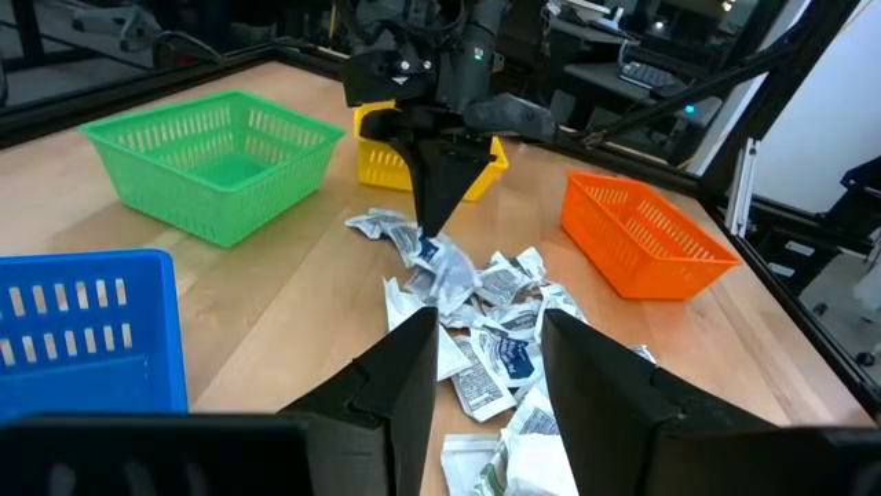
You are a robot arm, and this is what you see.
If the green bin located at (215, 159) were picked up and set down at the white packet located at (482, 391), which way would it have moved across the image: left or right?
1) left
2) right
2) right
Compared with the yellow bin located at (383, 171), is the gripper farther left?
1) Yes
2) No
2) No
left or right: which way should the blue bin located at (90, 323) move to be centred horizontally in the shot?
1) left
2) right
2) right
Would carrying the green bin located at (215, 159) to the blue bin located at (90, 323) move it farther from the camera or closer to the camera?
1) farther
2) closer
2) closer
